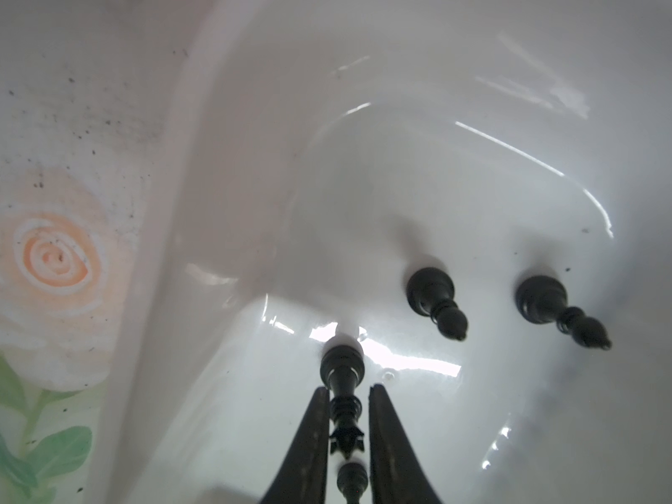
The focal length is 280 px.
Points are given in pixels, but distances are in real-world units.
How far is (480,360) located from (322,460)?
0.301 feet

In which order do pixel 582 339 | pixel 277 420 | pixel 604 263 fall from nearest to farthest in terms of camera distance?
pixel 582 339 → pixel 604 263 → pixel 277 420

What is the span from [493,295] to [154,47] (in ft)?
0.529

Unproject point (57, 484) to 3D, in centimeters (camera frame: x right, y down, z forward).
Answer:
(-14.7, 11.5, 16.3)

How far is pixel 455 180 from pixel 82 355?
18.3 cm

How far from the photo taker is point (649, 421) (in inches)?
3.66

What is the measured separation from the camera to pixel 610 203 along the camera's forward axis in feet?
0.348

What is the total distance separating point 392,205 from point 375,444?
7.5cm

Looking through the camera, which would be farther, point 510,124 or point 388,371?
point 388,371

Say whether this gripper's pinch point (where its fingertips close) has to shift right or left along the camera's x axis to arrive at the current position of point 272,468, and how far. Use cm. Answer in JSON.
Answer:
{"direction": "left", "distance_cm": 3.7}

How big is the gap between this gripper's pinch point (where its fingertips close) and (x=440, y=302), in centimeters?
4.6

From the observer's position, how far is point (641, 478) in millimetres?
92

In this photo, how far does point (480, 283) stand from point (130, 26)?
16.4cm

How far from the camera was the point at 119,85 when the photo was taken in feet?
0.360

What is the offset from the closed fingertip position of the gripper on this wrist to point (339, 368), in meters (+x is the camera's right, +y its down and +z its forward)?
(-0.003, -0.001, 0.028)

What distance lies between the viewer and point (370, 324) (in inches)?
5.00

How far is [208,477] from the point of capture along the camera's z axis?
0.497ft

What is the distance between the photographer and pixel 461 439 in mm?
141

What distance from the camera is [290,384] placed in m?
0.137

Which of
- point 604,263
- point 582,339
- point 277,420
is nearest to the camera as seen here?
point 582,339

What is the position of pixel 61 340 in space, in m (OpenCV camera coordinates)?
(-0.126, 0.038, 0.139)

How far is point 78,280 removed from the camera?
13.1 cm

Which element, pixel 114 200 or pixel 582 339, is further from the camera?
pixel 114 200

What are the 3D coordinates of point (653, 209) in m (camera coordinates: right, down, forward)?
(0.122, -0.015, 0.102)

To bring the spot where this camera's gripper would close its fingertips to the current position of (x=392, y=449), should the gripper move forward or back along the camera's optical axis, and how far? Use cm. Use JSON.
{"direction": "back", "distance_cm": 2.6}

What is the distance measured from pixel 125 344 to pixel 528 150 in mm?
190
